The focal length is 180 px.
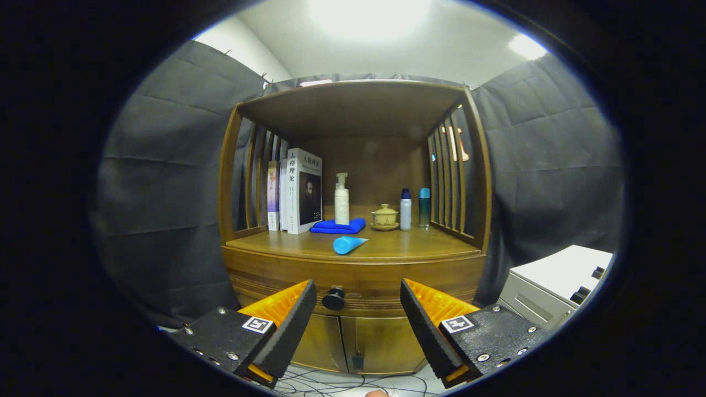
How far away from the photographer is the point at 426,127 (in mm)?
497

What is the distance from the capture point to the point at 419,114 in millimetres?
410

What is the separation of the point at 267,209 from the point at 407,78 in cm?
156.6

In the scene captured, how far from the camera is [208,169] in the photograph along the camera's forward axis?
703 millimetres

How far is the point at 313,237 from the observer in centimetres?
42.9

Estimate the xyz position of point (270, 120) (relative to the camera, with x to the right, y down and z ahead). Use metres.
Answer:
(-0.249, -0.280, 0.418)

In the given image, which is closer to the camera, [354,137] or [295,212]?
[295,212]

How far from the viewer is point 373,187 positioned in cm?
63.2

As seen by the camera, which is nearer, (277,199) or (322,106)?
(322,106)

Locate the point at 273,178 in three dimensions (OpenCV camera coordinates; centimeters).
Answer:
(-24.9, -9.4, 49.1)

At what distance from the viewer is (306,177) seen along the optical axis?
0.52m

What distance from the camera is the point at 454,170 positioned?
1.286ft

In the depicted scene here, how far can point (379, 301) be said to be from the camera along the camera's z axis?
0.894 ft

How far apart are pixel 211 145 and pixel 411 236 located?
1101mm

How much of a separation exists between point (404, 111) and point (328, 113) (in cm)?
20.0

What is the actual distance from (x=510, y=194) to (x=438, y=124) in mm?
783

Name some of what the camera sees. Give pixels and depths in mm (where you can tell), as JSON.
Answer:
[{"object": "countertop stand books", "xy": [298, 190], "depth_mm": 470}, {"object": "folded blue cloth", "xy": [337, 228], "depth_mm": 488}, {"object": "grey-white box", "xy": [557, 286]}, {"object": "white pump bottle", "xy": [342, 201], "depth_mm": 537}, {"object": "small lidded teacup", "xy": [384, 216], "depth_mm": 505}, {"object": "round black knob", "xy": [333, 298], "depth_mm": 247}]

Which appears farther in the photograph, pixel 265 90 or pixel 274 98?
pixel 265 90
